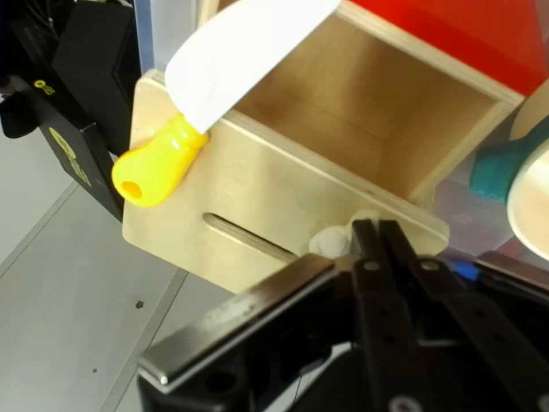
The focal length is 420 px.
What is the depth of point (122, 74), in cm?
40.8
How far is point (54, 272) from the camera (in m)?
1.22
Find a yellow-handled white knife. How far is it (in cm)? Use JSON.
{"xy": [238, 63], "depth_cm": 14.1}
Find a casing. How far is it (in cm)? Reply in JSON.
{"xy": [267, 186], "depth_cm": 19.1}
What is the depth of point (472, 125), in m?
0.16
